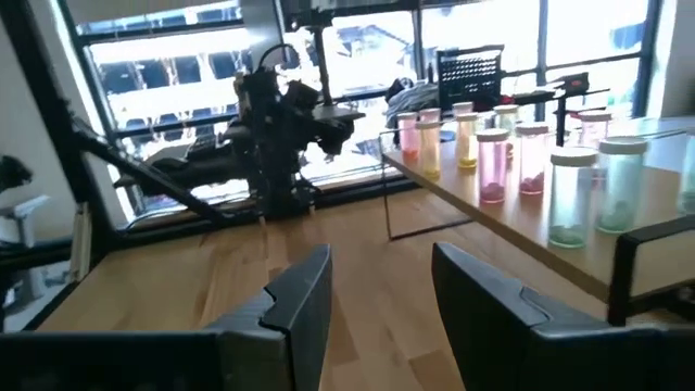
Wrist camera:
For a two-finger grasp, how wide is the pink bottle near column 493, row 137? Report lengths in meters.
0.023 m
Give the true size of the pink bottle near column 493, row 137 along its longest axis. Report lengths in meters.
0.065 m
